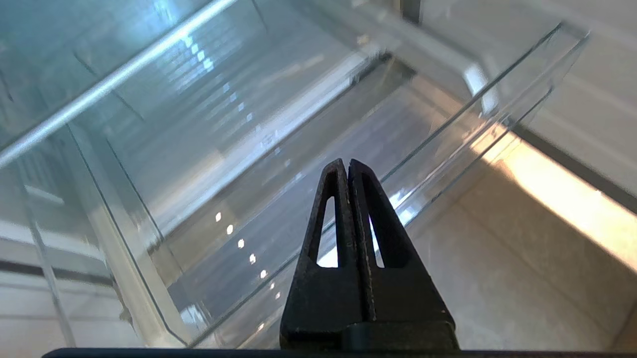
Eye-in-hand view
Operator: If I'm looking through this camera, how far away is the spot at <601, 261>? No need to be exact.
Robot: It's about 101 cm away.
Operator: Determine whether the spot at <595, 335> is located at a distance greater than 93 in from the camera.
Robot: No.
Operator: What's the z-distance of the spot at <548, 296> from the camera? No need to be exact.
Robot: Approximately 101 cm.
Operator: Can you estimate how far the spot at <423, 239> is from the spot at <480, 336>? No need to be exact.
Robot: approx 35 cm
